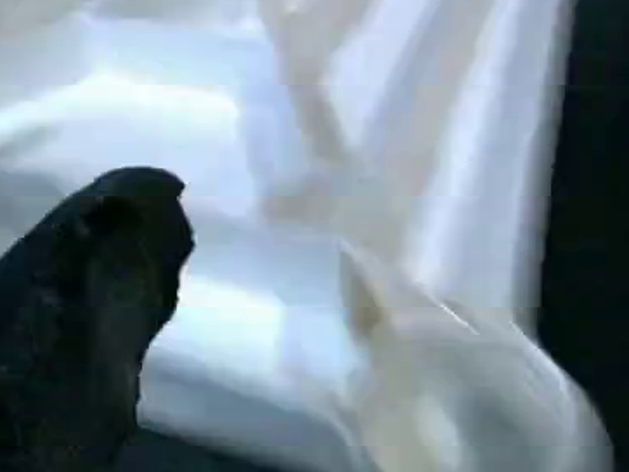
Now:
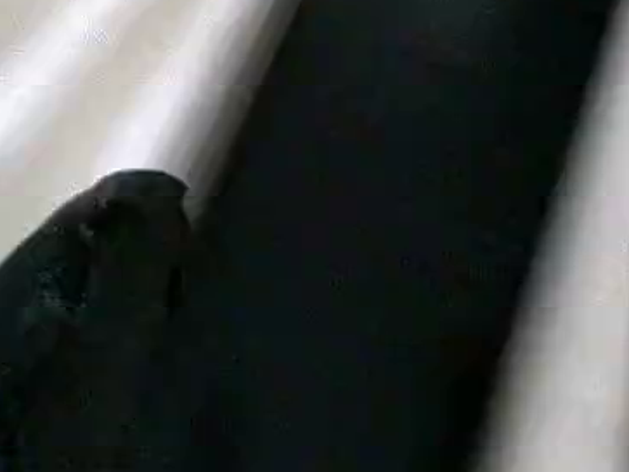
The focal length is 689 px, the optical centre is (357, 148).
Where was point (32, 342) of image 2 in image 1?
on the gripper
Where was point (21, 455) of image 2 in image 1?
on the gripper
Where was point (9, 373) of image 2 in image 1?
on the gripper
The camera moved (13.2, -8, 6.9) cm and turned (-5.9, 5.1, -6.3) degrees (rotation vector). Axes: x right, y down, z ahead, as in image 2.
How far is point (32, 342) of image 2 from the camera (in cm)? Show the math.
In image 1: it moves with the camera, so can't triangulate
Estimated depth ≈ 6.3 cm
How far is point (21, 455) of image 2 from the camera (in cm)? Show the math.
In image 1: it moves with the camera, so can't triangulate
Estimated depth ≈ 5.8 cm
